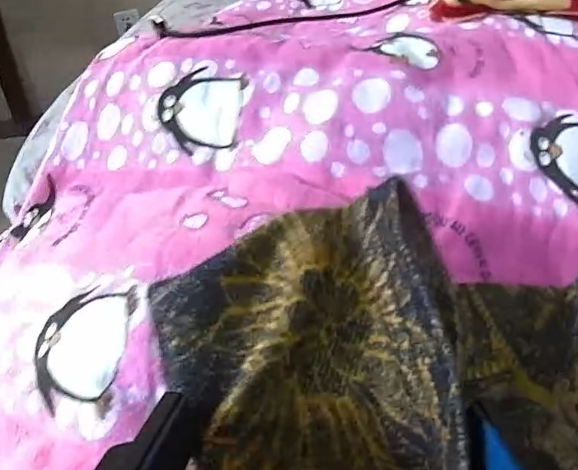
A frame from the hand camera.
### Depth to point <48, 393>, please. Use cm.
13.3 centimeters

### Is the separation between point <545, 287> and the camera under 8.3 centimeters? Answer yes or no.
no

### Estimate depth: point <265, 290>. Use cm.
12.0 centimeters

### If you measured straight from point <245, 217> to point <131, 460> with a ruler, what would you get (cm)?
11.1 centimeters

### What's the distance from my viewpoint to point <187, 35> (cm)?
25.8 centimeters

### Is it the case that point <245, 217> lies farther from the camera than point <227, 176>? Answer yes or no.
no

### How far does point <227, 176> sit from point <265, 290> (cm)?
9.9 centimeters

